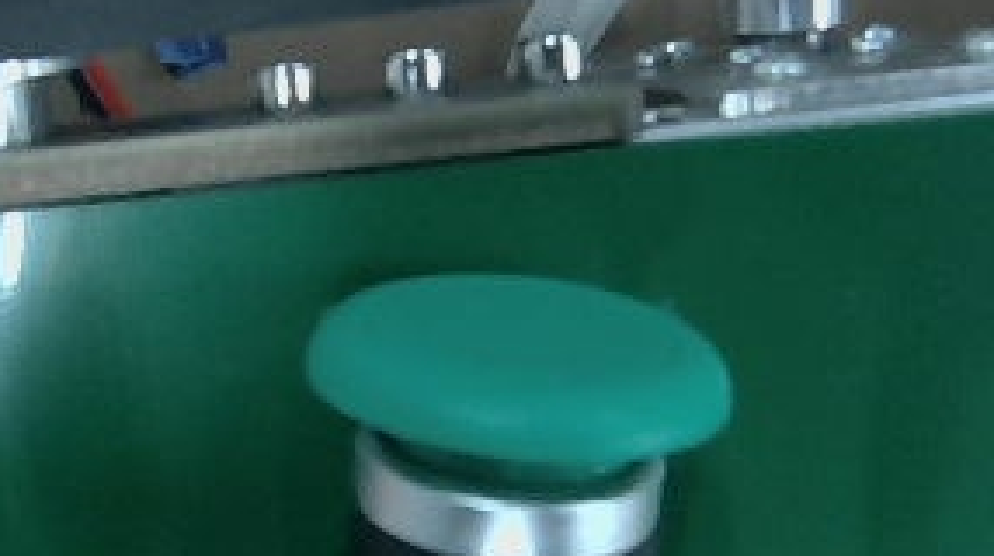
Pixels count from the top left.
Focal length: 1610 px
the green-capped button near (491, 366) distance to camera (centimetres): 16.2
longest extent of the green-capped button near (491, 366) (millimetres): 43
